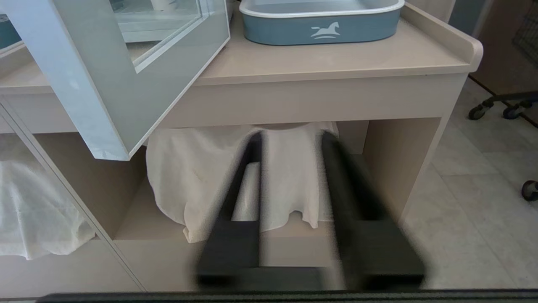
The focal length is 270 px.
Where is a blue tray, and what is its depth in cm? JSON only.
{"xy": [322, 21], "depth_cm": 52.9}
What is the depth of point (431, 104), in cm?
50.8
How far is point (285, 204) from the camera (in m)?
0.786
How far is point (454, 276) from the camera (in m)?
1.144
